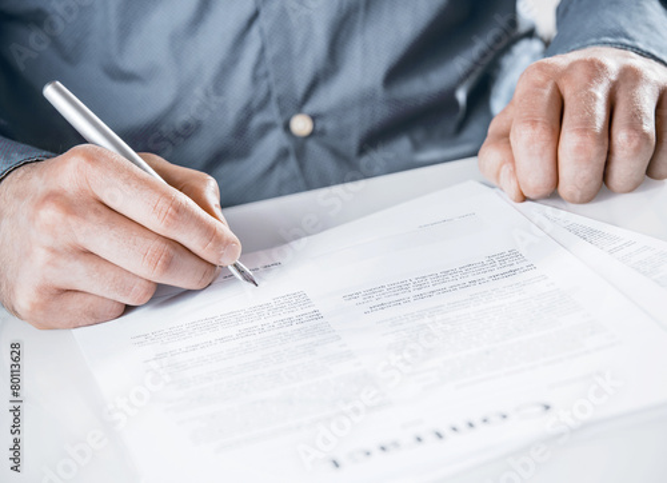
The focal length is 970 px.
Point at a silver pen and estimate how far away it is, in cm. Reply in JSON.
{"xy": [111, 144], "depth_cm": 41.1}
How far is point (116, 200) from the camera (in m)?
0.384
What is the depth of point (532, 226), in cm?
41.7
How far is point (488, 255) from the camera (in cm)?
39.9
